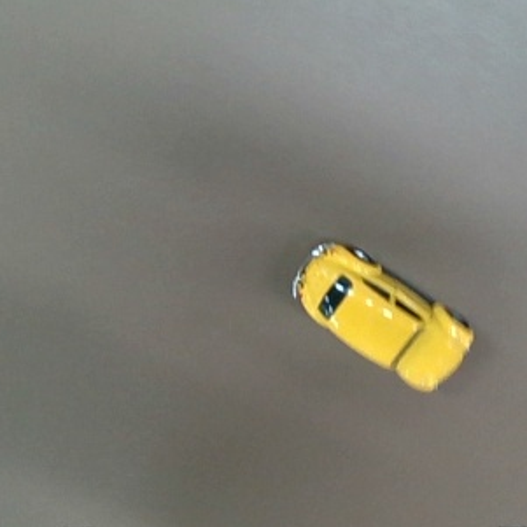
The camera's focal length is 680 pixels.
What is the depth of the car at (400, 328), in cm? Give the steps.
Physical size ≈ 10.5 cm
Opposite edges: (303, 265), (457, 365)
Size in the image = √((457 - 303)² + (365 - 265)²) = 184 px
Distance from the camera = focal length × physical size / size in the image = 680 × 10.5 / 184 = 38.8 cm
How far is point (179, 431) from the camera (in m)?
0.444
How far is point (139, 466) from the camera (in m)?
0.454
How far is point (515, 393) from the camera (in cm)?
42.0
